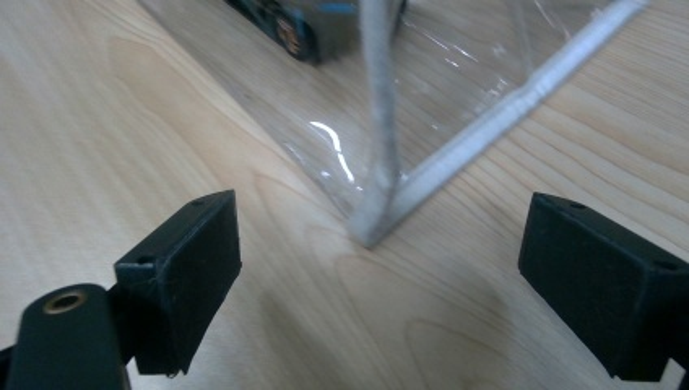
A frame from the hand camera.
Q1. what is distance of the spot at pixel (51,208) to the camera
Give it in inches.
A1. 5 in

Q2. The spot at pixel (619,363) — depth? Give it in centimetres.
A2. 7 cm

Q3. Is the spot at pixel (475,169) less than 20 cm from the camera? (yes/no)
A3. yes

